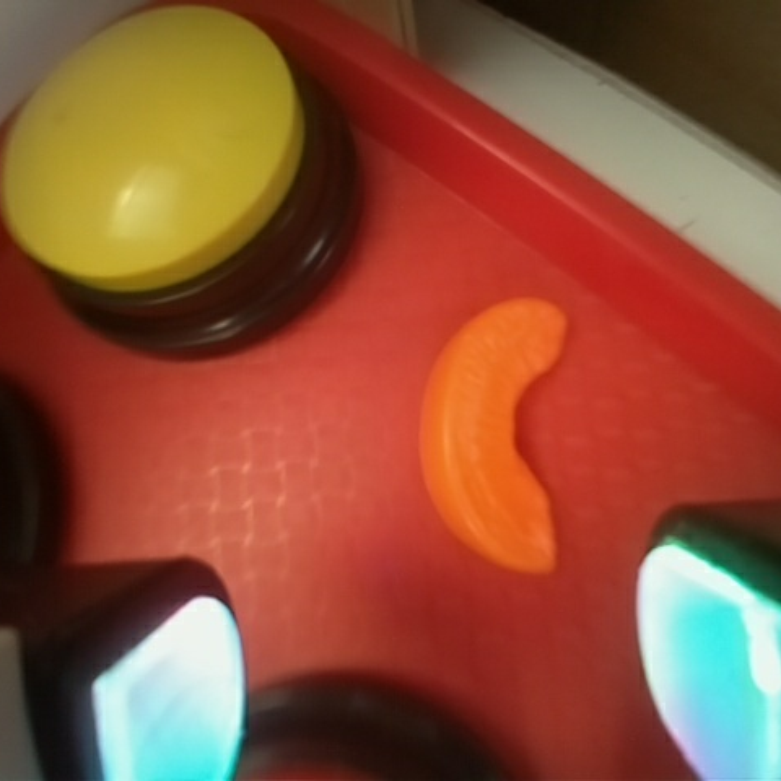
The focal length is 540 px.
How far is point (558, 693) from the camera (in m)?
0.12
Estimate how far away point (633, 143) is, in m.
0.15
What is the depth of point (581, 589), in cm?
12.3
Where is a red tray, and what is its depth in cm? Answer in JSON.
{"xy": [266, 462], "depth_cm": 13.3}
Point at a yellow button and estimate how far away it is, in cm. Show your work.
Location: (153, 153)
Endpoints: (44, 262), (268, 39)
Apparent size = √((268 - 44)² + (262 - 39)²) = 316 px
Real size ≈ 7.1 cm
Depth = focal length · real size / apparent size = 540 · 7.1 / 316 = 12.1 cm
